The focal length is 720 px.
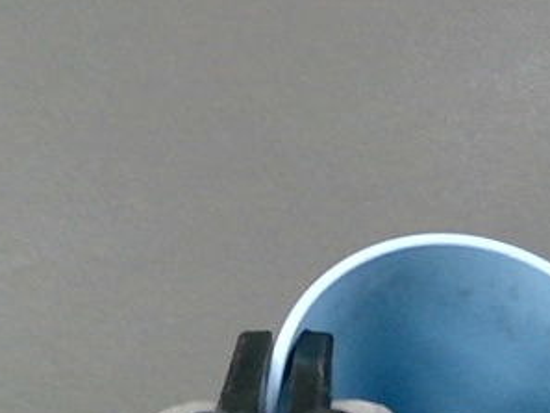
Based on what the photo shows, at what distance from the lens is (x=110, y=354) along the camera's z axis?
262mm

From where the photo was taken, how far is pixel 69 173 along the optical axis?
278mm

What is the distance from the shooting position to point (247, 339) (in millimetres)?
166

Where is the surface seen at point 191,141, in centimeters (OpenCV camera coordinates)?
(-3.2, -2.6, 28.1)

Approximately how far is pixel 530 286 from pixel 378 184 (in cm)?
11.8

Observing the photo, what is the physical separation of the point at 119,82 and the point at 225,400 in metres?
0.178

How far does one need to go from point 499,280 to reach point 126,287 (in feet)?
0.476

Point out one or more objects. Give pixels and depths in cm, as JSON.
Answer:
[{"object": "cup", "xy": [493, 371], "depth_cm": 18.9}]

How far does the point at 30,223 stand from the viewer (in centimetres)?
27.3

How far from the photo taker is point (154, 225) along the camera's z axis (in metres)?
0.273

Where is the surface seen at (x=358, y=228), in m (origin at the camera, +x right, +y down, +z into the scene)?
(0.032, 0.008, 0.273)

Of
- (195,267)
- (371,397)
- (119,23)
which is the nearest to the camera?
(371,397)

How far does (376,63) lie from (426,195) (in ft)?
0.192

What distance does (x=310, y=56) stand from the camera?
29.0cm

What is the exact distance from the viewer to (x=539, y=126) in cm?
28.3

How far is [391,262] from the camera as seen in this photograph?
0.168 m

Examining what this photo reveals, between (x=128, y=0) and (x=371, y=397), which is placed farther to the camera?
(x=128, y=0)
